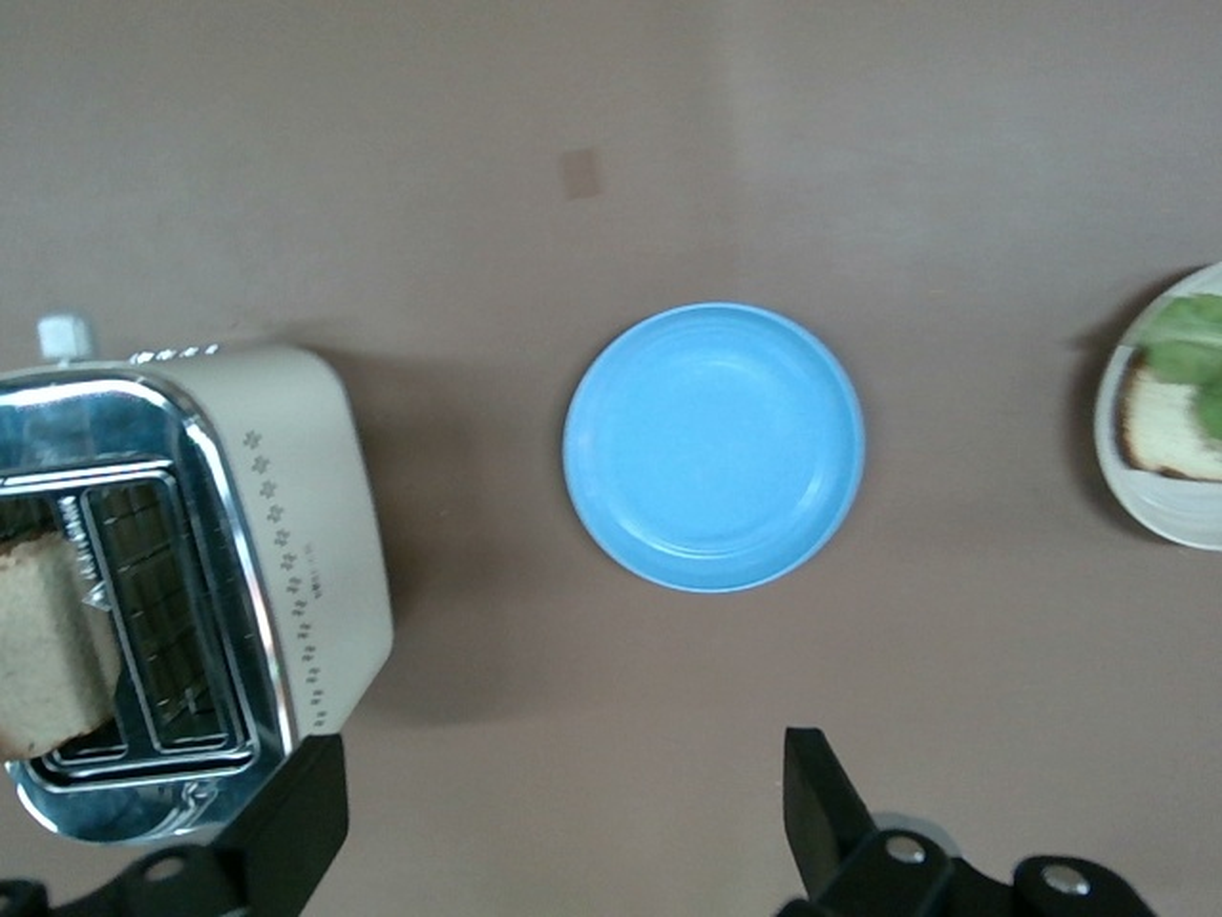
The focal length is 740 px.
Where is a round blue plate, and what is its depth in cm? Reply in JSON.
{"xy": [715, 440], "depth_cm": 51.1}
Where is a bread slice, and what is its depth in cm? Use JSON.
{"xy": [58, 640], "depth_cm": 35.6}
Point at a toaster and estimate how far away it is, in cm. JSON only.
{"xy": [201, 478], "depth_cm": 34.0}
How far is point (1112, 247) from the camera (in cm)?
48.7
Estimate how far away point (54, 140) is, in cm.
47.9
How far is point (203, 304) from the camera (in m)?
0.501
